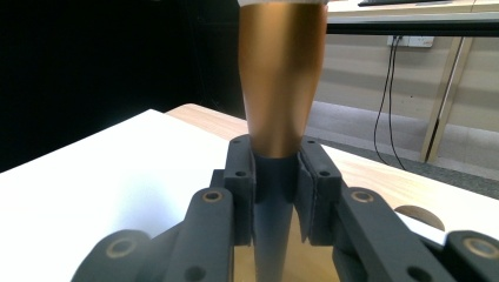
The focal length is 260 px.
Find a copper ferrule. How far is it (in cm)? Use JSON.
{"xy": [281, 26], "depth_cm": 6.5}
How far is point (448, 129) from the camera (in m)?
1.193
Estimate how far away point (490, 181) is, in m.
1.187
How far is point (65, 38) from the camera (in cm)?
87.7
